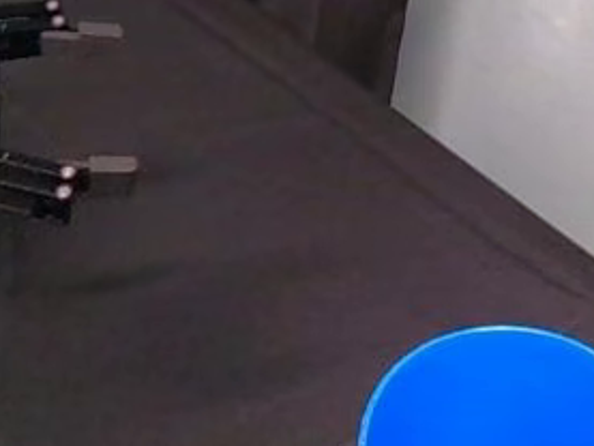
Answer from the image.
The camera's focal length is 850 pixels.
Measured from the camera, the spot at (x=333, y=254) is forty-nine centimetres away.
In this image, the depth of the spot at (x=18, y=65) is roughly sixty-four centimetres.
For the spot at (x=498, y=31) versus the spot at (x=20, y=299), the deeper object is the spot at (x=498, y=31).
